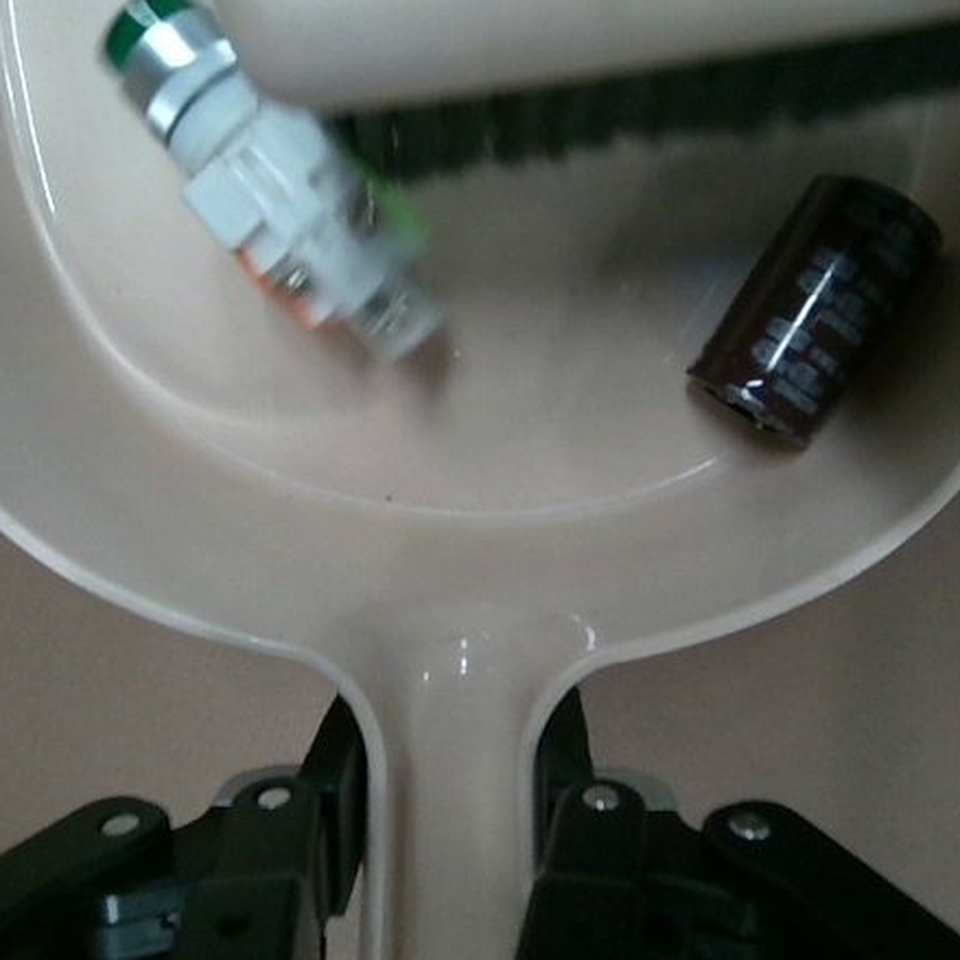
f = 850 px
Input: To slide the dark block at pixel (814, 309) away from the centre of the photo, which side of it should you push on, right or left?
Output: left
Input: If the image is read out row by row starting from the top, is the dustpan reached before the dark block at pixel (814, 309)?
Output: no
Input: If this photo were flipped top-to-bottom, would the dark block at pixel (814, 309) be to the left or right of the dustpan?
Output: right
